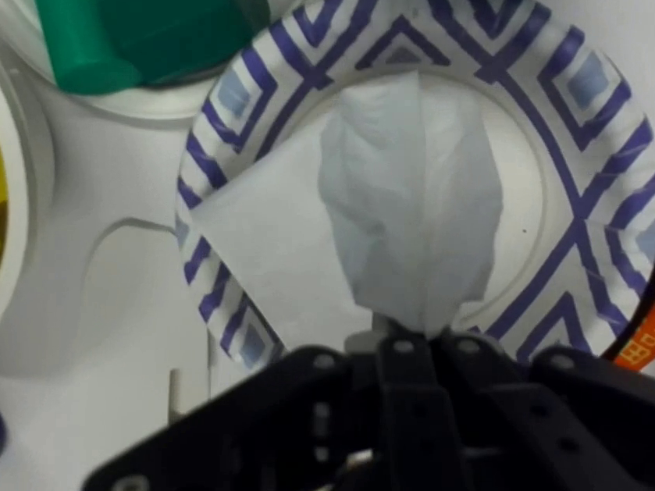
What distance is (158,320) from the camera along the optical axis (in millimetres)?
238

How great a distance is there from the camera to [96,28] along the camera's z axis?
17.0 cm

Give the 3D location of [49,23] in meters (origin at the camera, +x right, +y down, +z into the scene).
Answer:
(-0.085, -0.068, 0.171)

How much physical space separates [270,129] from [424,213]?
0.064 m

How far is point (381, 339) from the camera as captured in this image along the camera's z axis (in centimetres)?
13.3

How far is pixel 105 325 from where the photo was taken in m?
0.243

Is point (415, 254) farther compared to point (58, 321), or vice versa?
point (58, 321)

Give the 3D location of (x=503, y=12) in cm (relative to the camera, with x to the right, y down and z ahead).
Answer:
(4.9, -6.5, 16.4)

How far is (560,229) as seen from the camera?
196mm

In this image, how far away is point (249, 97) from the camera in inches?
6.87

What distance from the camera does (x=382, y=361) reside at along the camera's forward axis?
0.400 feet

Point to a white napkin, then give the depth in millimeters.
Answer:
(417, 210), 144 millimeters

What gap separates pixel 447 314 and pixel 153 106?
125mm

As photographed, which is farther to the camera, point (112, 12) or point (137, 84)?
point (137, 84)

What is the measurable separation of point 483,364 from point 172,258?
14.6cm

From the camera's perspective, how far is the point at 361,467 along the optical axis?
3.68 inches

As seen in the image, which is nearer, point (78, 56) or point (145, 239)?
point (78, 56)

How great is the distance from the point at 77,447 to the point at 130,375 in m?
0.052
